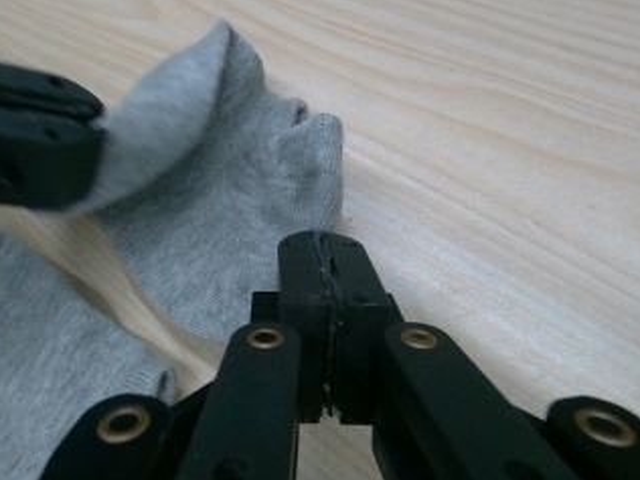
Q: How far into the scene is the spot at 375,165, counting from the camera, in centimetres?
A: 14.4
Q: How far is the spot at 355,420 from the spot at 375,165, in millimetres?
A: 88
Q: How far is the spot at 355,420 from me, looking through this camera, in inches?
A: 3.0
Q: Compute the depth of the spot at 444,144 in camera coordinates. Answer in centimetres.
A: 14.5
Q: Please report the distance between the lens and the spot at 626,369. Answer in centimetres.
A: 11.1
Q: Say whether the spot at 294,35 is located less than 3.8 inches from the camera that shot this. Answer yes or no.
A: No.
